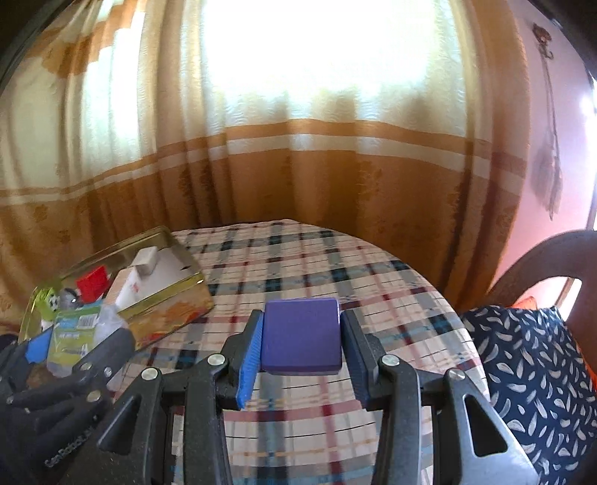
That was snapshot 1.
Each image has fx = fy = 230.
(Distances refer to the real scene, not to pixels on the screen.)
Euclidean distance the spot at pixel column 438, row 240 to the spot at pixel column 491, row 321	209 millimeters
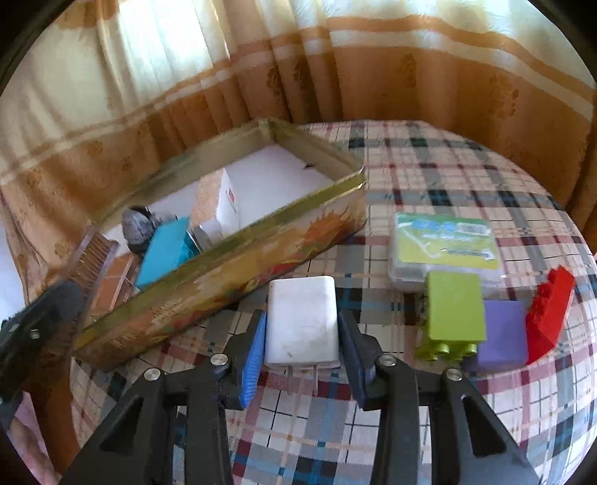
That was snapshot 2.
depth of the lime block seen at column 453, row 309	91 millimeters
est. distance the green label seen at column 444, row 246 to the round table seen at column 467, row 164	161 millimeters
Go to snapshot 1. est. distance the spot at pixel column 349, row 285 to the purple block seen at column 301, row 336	168 millimeters
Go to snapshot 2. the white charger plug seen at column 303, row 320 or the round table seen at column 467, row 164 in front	The white charger plug
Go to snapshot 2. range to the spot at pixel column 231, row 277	140 millimeters
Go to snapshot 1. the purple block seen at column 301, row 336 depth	104 millimeters
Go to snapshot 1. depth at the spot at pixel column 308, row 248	338 millimeters
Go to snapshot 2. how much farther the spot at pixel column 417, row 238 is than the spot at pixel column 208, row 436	84 millimeters
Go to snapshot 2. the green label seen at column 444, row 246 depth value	119 millimeters
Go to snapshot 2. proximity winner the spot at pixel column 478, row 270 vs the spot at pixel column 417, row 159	The spot at pixel column 478, row 270
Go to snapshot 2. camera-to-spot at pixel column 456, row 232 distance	123 millimeters
